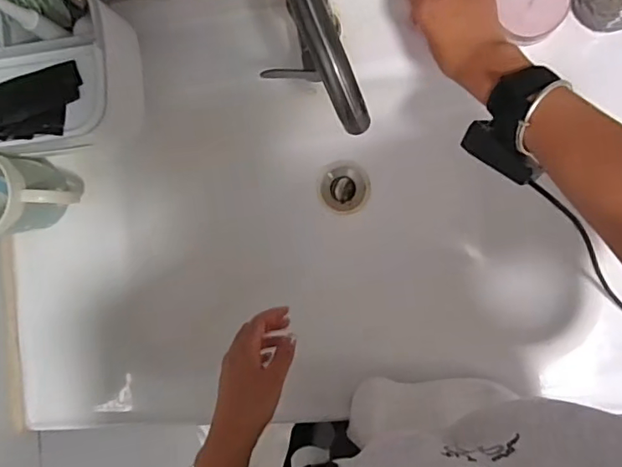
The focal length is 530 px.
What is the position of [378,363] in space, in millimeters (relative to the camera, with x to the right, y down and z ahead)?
(97, 185, 757)

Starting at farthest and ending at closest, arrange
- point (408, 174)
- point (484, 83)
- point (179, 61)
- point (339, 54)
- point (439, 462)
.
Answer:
point (408, 174) → point (179, 61) → point (484, 83) → point (339, 54) → point (439, 462)

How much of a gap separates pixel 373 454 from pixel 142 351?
378 mm

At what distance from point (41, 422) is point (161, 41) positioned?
48.6 centimetres

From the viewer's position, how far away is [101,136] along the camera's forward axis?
586mm

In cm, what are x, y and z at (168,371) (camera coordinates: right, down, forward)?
(-17.0, 16.4, 63.6)

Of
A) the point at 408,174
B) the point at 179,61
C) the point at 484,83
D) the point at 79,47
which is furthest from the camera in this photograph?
the point at 408,174

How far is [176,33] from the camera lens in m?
0.593

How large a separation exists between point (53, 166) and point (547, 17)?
0.580 m

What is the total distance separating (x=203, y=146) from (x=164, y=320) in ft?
0.696

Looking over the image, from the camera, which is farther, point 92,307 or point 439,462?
point 92,307

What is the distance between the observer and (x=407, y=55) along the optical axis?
0.614 metres

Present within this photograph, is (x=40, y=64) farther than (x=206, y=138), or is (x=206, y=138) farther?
(x=206, y=138)

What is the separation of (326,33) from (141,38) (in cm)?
32.1

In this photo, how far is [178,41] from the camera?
0.595 meters

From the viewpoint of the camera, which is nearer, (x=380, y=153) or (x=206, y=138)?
(x=206, y=138)

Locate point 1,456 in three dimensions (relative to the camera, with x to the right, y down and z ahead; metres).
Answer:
(-0.366, 0.263, 0.635)

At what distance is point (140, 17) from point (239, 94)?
136 millimetres

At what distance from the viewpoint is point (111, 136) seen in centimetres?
59.0

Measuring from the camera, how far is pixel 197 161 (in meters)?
0.623

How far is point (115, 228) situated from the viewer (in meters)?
0.619

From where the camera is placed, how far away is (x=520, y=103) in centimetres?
39.8

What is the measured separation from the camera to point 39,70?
528 mm
